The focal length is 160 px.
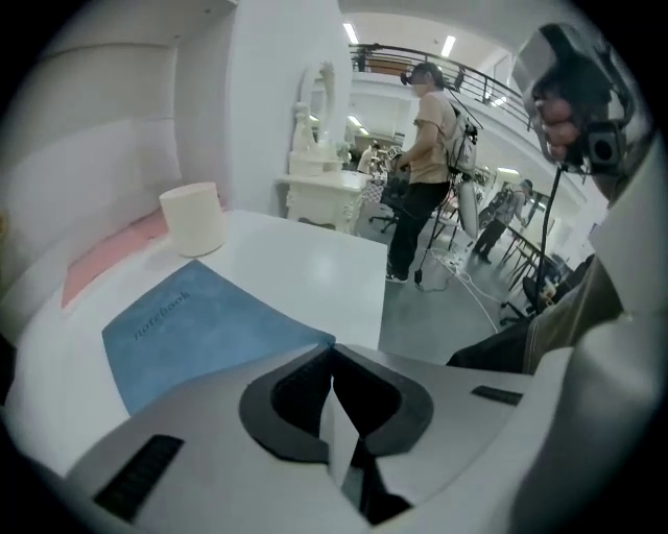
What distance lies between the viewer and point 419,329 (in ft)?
3.47

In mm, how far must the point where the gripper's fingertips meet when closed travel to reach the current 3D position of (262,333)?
61

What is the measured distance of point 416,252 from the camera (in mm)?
1945

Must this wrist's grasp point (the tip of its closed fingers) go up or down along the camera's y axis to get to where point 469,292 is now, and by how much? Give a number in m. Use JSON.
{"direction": "down", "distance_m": 0.238}

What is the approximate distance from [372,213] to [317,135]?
2001mm

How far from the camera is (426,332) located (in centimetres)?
104.1

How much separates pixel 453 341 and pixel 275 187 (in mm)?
1629

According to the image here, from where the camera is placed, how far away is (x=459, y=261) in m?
1.97

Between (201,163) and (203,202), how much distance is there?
0.865 feet

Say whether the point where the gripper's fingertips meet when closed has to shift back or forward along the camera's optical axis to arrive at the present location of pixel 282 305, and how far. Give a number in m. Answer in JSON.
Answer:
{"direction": "forward", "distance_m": 0.037}

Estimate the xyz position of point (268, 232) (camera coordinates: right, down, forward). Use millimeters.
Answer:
(-110, -62, 265)

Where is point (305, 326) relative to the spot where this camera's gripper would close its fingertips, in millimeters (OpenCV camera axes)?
(-29, -5, 11)

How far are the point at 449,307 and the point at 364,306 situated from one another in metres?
1.57

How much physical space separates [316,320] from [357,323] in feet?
0.13

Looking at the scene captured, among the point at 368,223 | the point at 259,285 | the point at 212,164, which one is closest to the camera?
the point at 259,285

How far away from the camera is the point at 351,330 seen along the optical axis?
137mm

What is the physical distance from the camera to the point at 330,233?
0.29 m

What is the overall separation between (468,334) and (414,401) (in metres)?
1.58

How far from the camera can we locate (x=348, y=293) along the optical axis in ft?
0.57

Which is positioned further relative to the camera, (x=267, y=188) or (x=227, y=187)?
(x=267, y=188)

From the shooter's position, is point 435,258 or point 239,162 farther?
point 435,258

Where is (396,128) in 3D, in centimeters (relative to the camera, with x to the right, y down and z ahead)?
(151.4, -322.6, 282.7)

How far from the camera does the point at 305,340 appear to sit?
0.370 feet

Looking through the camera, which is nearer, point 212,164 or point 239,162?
point 212,164

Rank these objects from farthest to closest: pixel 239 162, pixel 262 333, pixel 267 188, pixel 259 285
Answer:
pixel 267 188, pixel 239 162, pixel 259 285, pixel 262 333

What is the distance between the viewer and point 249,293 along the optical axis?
5.99 inches

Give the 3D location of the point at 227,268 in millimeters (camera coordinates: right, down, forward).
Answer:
(-130, 2, 176)
